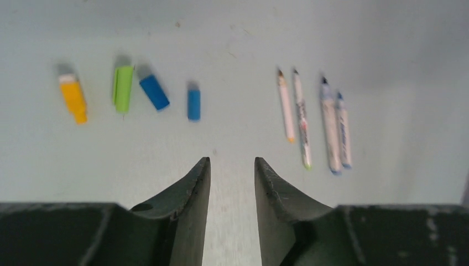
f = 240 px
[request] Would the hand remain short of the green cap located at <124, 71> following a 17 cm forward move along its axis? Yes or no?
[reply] no
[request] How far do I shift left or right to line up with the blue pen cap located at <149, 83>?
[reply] 7.6 cm left
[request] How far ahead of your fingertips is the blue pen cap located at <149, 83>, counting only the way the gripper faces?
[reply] 8.9 cm
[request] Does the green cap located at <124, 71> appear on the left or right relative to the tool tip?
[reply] left
